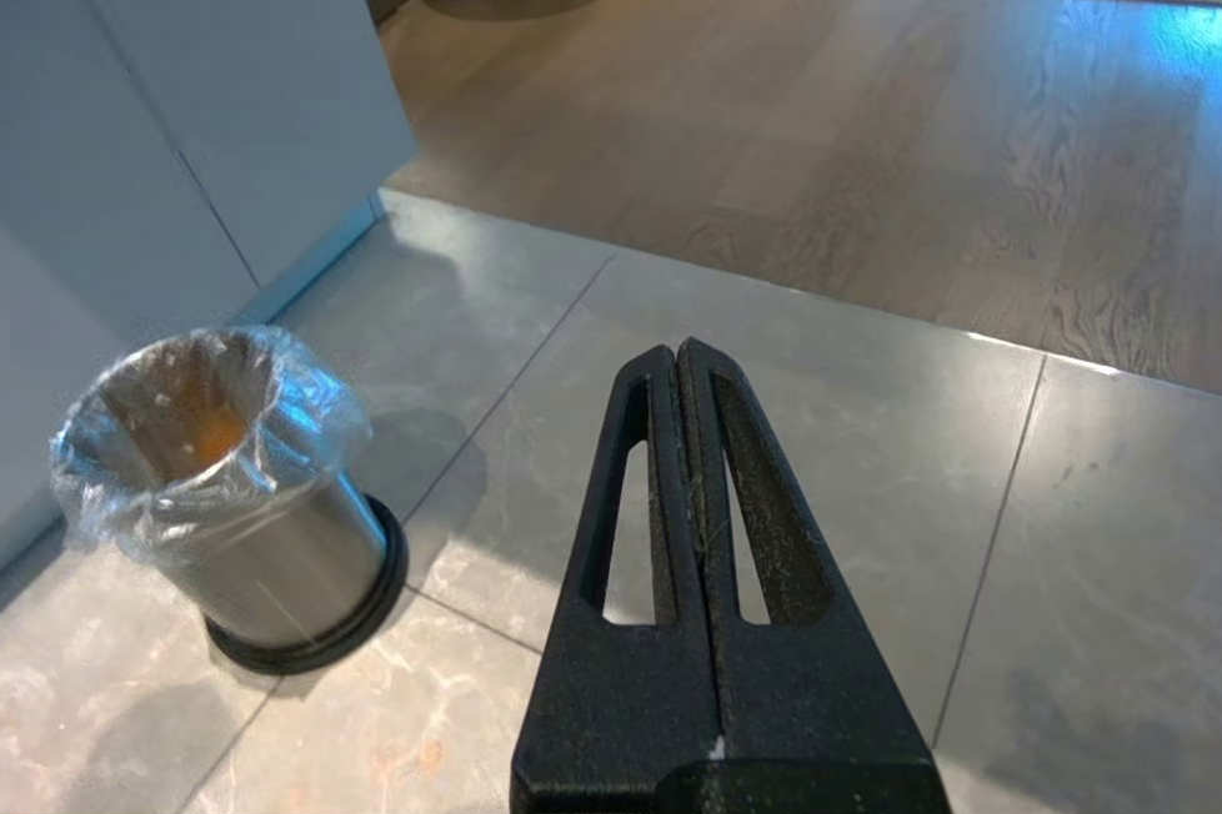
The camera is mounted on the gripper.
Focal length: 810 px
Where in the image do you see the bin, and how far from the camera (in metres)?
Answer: (229, 501), 0.621 metres
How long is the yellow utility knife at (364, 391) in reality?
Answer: Not in the image.
